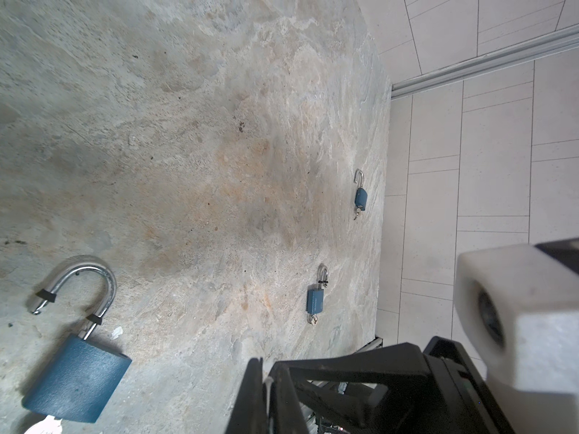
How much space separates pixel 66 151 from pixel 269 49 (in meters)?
0.260

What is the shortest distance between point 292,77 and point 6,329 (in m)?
0.378

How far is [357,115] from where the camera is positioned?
57.5 cm

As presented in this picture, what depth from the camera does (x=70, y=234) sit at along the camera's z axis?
0.140m

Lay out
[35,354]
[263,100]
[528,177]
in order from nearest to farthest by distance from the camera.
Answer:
[35,354] → [263,100] → [528,177]

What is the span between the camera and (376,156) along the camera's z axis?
2.277 feet

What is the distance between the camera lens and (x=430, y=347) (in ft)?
0.497

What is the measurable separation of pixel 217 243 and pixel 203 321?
2.88 inches

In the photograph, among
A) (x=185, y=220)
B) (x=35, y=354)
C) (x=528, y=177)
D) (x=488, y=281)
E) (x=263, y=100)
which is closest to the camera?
(x=488, y=281)

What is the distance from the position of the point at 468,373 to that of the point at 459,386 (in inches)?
0.54

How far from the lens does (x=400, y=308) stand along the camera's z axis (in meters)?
0.759

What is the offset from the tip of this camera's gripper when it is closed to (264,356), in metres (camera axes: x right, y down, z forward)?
(-0.021, 0.112, 0.212)

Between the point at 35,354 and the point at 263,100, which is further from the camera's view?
the point at 263,100

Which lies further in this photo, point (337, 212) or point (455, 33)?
point (455, 33)

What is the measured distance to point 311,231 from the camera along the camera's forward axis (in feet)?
1.319

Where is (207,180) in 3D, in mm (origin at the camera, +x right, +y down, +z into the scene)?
(-82, -33, 231)

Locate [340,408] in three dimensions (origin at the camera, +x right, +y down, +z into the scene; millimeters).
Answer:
(30, 107, 144)

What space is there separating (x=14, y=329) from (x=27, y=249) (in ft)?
0.143

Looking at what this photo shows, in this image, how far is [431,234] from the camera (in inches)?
29.56

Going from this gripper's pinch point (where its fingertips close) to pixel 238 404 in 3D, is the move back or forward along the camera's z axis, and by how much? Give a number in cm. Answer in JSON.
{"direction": "back", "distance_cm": 2.5}

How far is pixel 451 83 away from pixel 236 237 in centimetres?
83.3

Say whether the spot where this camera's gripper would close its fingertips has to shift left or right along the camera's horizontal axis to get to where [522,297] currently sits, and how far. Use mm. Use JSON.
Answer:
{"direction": "right", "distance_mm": 80}

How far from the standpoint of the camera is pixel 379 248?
73.3 centimetres

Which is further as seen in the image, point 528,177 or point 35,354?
point 528,177

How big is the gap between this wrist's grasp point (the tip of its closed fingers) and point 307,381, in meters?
0.068

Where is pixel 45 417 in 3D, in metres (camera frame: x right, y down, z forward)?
(-0.151, 0.116, 0.125)

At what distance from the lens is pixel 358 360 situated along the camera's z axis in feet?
0.435
